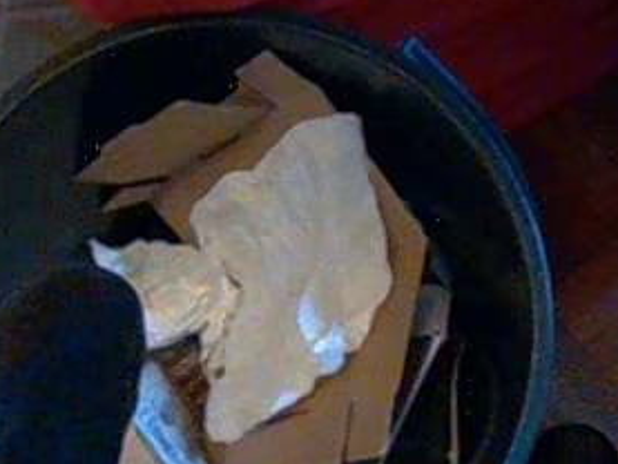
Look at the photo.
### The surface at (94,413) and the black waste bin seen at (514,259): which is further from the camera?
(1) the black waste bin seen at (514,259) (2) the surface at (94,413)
1

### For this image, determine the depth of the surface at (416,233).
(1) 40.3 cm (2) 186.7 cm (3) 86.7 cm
1

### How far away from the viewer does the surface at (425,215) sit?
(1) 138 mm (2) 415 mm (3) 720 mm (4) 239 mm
2

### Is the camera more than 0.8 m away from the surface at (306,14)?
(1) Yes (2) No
2

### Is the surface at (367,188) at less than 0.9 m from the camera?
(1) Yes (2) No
1

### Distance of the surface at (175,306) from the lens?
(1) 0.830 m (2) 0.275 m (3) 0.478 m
3

